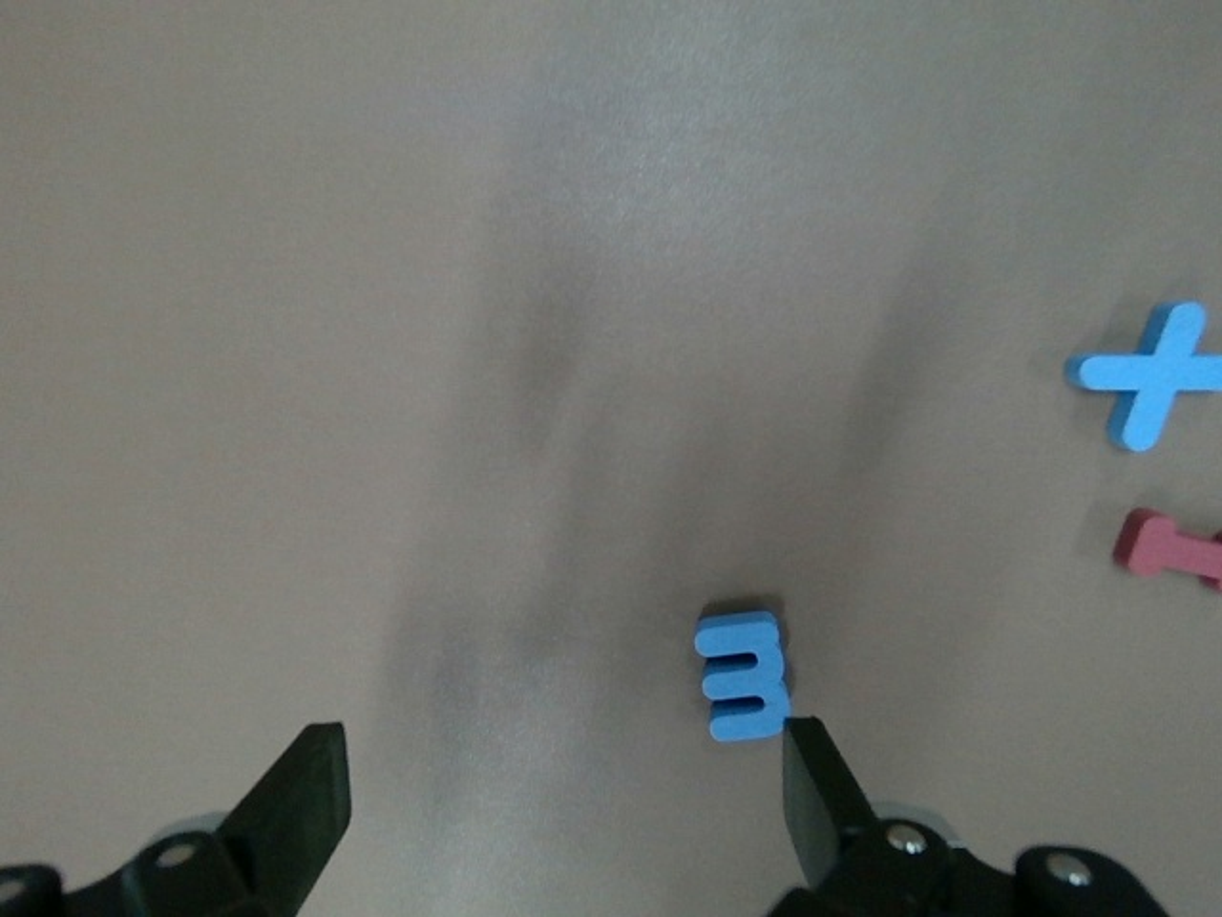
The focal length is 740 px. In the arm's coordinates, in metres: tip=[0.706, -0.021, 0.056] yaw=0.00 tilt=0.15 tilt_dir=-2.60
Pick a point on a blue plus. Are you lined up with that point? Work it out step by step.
Blue plus: at (1165, 367)
Where the gripper would land: (602, 623)
Gap right in the picture ≈ 0.144 m
Gap up in the picture ≈ 0.077 m
Picture right, in the arm's axes = (cos(yaw), sin(yaw)) = (cos(0.00), sin(0.00)) = (1.000, 0.000)
Picture up, in the arm's axes = (-sin(yaw), cos(yaw)) = (0.000, 1.000)
Move = gap right × picture right + gap up × picture up = 0.144 × (1.000, 0.000) + 0.077 × (0.000, 1.000) = (0.144, 0.077) m
Goal = tip + move = (0.706, -0.021) + (0.144, 0.077) = (0.850, 0.056) m
Length of the move = √(0.144² + 0.077²) = 0.163 m
Lined up (within 0.02 m)? 0.163 ≥ 0.02, so no
